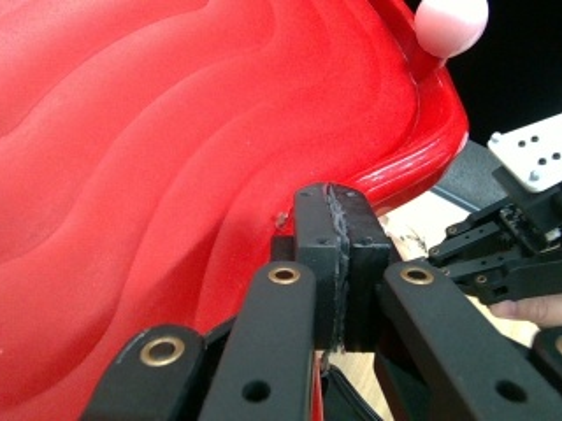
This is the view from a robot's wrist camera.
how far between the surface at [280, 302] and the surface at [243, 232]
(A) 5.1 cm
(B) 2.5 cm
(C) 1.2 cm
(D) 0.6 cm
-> (A)
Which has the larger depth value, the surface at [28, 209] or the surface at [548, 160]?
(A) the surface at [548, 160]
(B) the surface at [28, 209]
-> (A)
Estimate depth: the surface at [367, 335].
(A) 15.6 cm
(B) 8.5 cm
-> (B)
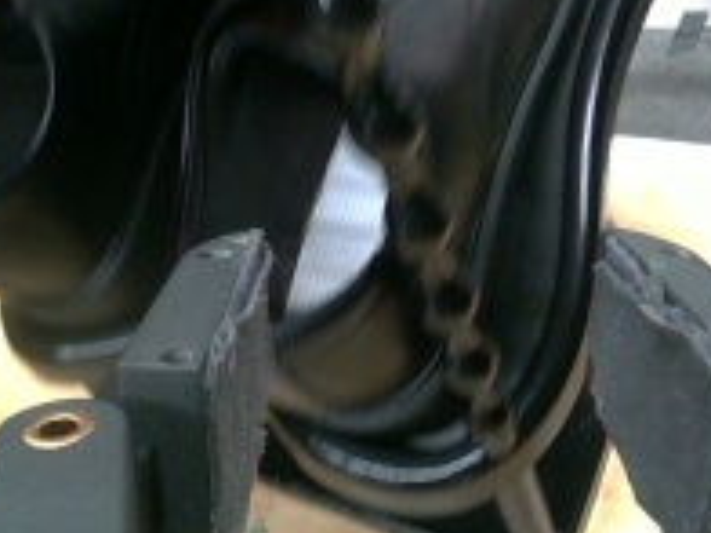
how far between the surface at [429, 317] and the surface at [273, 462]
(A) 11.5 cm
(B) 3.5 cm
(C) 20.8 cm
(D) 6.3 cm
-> (C)
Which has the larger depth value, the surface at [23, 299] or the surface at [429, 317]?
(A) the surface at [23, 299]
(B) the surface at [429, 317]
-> (A)
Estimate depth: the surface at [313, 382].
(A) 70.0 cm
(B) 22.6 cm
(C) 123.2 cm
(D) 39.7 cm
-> (B)
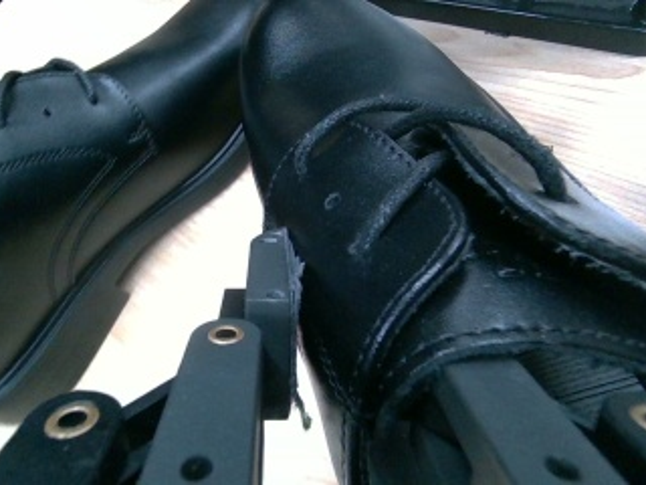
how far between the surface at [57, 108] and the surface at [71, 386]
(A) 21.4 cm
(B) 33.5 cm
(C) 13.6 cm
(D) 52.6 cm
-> (C)
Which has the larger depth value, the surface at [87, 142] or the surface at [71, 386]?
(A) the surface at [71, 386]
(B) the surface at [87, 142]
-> (A)
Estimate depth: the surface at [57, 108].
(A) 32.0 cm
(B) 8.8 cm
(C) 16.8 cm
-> (C)
